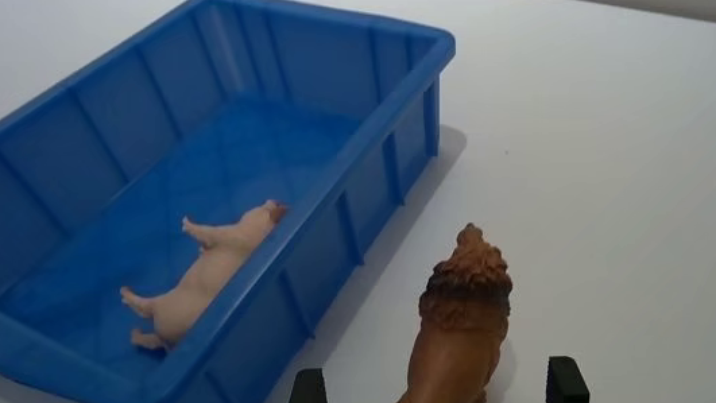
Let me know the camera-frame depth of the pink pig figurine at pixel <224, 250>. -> 24.1 cm
